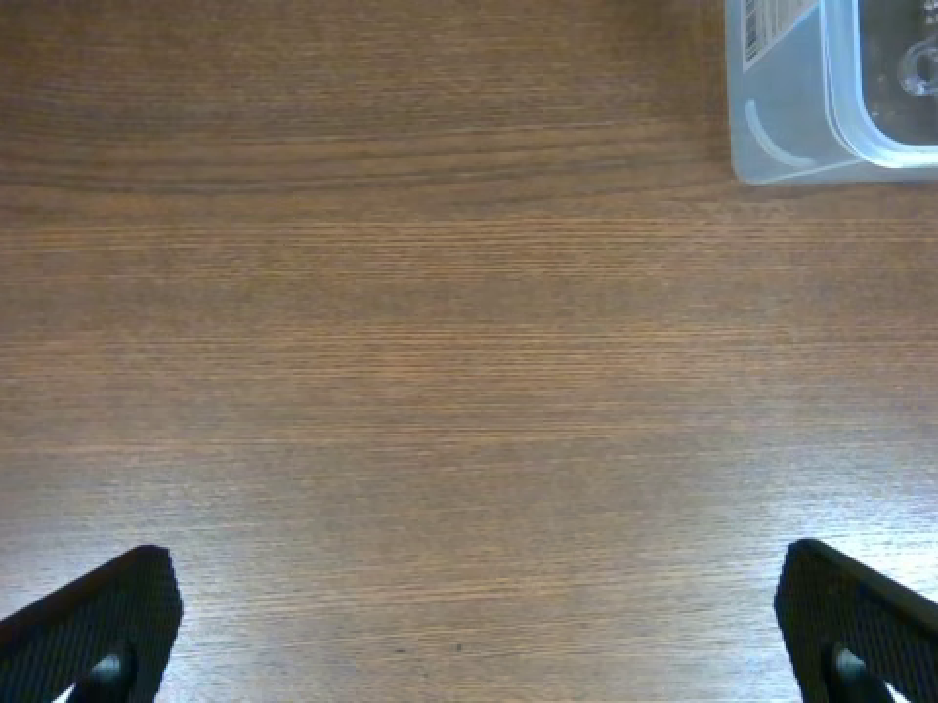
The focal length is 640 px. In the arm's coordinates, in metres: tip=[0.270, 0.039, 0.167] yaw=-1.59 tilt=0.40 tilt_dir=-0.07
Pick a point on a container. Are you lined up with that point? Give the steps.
Container: at (892, 88)
Going straight down, the gripper lands at: (472, 407)
Gap right in the image ≈ 0.179 m
Gap up in the image ≈ 0.138 m
Image right, in the arm's axes = (cos(yaw), sin(yaw)) = (cos(-1.59), sin(-1.59)) = (-0.019, -1.000)
Image up, in the arm's axes = (-sin(yaw), cos(yaw)) = (1.000, -0.019)
Move = gap right × image right + gap up × image up = 0.179 × (-0.019, -1.000) + 0.138 × (1.000, -0.019) = (0.135, -0.182) m
New position = tip + move = (0.270, 0.039) + (0.135, -0.182) = (0.405, -0.143) m
Length of the move = √(0.135² + (-0.182)²) = 0.227 m
Lined up (within 0.02 m)? 0.227 ≥ 0.02, so no
